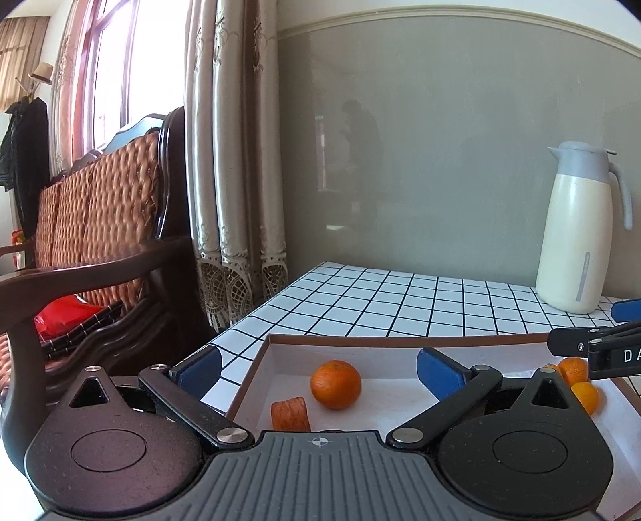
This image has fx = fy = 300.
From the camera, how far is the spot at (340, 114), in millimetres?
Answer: 562 millimetres.
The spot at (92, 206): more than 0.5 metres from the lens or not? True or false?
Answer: True.
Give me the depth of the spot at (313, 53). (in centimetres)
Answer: 53.7 centimetres.
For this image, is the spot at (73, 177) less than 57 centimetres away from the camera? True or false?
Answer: False.
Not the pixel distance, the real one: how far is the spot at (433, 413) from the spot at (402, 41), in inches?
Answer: 26.0 inches.
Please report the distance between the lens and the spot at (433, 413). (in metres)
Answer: 0.069 metres.
